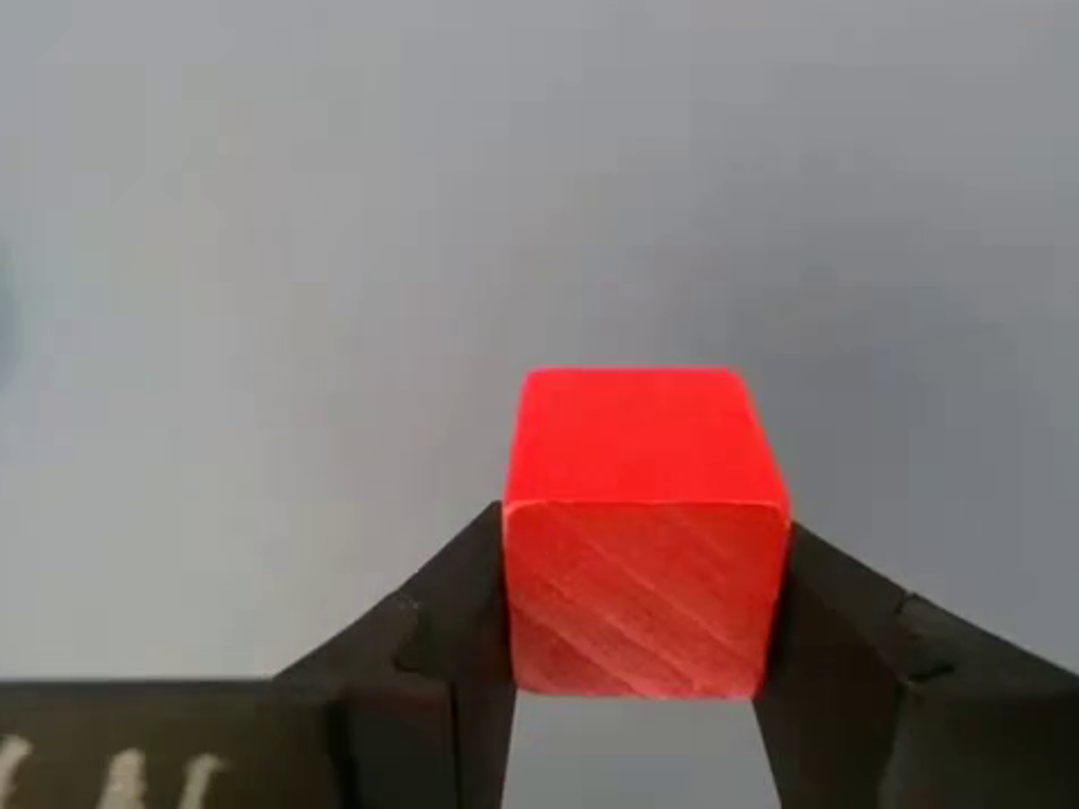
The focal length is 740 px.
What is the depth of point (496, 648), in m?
0.077
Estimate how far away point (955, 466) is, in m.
0.119
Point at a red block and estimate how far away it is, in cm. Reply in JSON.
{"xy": [643, 489], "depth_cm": 7.8}
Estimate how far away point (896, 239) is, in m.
0.114
